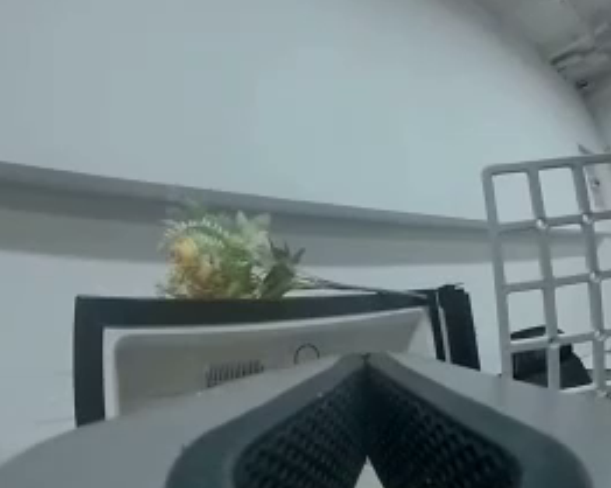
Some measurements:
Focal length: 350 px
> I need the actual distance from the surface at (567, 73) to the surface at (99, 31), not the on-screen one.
I'd say 3714mm.
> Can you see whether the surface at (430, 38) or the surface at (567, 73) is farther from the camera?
The surface at (567, 73) sits farther back.
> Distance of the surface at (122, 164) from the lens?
Estimated at 793mm.
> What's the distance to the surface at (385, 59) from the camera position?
I'd estimate 1315mm.
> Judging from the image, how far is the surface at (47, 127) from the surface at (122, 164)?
197mm
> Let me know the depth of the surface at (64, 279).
809mm, roughly.
